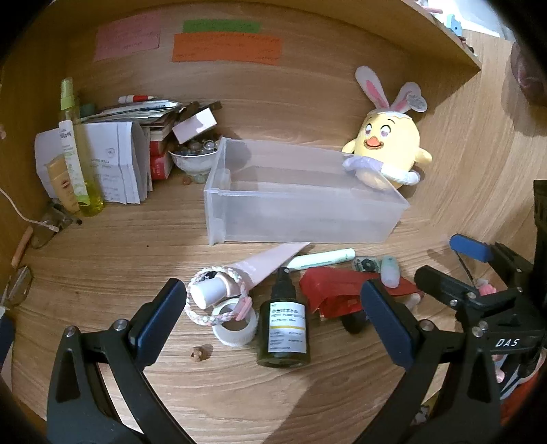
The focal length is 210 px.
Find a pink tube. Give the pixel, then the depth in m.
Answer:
(263, 263), 0.200 m

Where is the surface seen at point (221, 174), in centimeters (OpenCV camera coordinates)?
(-7.4, -6.6, 29.3)

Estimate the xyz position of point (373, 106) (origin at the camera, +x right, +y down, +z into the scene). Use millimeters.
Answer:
(241, -274, 410)

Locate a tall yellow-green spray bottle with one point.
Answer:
(76, 154)

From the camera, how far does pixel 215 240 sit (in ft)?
0.801

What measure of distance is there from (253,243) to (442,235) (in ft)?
1.246

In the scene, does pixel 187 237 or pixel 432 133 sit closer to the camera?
pixel 187 237

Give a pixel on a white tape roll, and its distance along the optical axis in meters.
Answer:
(236, 324), 0.156 meters

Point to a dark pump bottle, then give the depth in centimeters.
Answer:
[283,328], 13.8 centimeters

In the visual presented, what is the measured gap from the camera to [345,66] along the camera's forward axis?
34.2cm

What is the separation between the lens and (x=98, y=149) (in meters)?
0.211

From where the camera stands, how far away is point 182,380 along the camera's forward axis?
122 mm

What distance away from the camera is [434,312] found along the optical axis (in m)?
0.192

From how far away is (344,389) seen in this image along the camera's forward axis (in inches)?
5.09

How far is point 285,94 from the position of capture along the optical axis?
37.1 centimetres

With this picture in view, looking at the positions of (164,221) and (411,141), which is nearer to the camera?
(164,221)

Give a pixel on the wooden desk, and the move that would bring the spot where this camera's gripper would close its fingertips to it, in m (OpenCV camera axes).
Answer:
(102,259), offset (-0.210, 0.013, 0.063)

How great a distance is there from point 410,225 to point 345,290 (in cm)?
25.8

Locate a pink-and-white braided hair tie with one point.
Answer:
(218, 297)

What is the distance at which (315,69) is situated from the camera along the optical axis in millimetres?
343

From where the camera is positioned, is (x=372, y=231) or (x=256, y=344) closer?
(x=256, y=344)

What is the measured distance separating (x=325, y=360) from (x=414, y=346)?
0.421 ft

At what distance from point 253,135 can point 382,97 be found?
0.300 m
